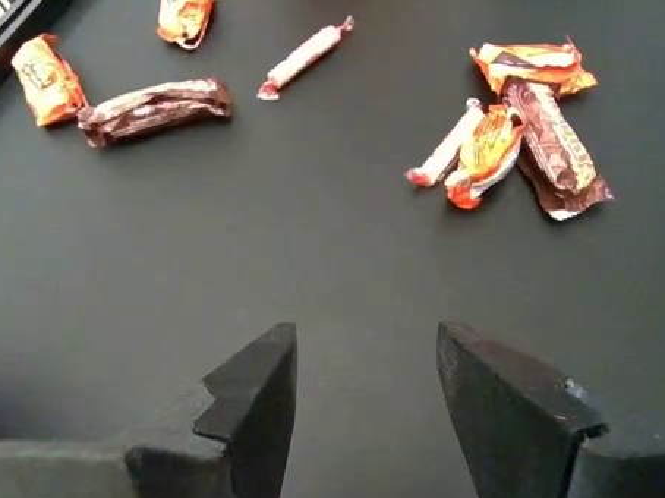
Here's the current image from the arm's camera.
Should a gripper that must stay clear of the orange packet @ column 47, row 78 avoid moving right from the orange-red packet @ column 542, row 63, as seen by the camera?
No
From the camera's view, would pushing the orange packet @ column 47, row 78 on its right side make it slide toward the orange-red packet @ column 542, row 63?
No
